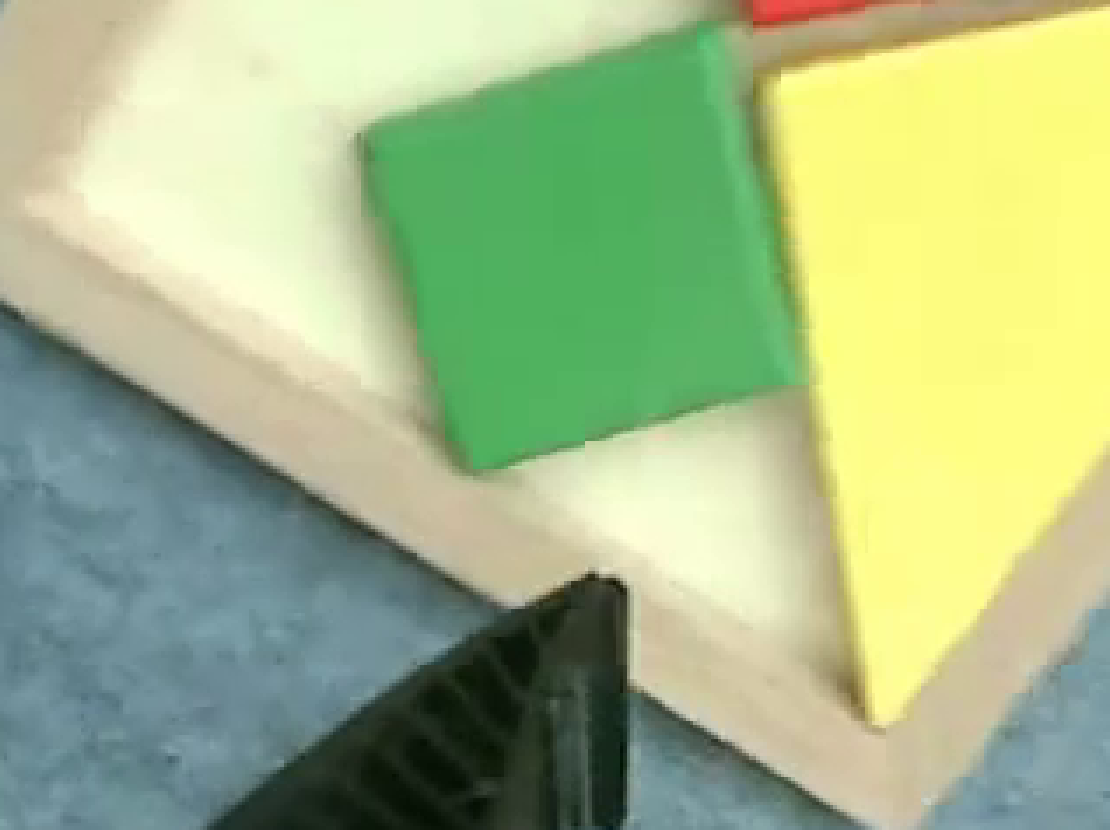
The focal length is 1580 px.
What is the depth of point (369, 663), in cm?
17.1
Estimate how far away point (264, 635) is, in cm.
17.0
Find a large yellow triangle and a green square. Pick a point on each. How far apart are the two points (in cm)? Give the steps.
Large yellow triangle: pixel (1027, 208), depth: about 14.6 cm
Green square: pixel (576, 215), depth: about 14.6 cm
Gap across the image: about 4.2 cm
Depth gap = 14.6 - 14.6 = 0.0 cm
Total distance = sqrt(gap across the image^2 + depth gap^2) = sqrt(4.2^2 + 0.0^2) = 4.2 cm
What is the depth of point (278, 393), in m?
0.153
